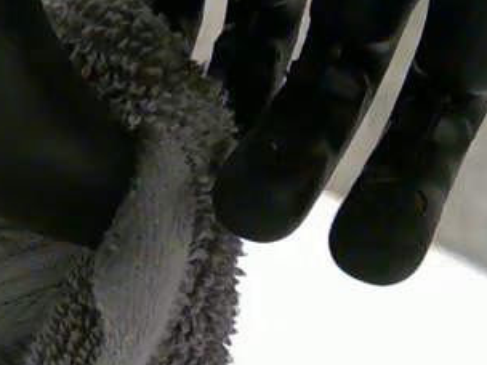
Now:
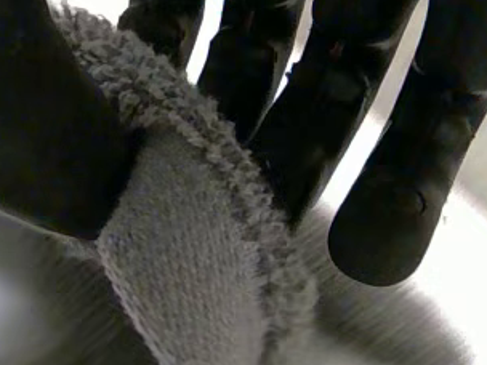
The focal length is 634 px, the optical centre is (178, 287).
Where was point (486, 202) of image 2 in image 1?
out of view
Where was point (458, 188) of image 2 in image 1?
out of view
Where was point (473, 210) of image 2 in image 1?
out of view
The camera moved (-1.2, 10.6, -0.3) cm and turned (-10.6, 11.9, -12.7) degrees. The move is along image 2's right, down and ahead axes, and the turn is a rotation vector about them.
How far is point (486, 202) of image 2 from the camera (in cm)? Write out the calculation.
In image 1: out of view, so can't triangulate
Depth ≈ 59.1 cm
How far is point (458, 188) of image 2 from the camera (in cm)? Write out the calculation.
In image 1: out of view, so can't triangulate
Depth ≈ 60.1 cm
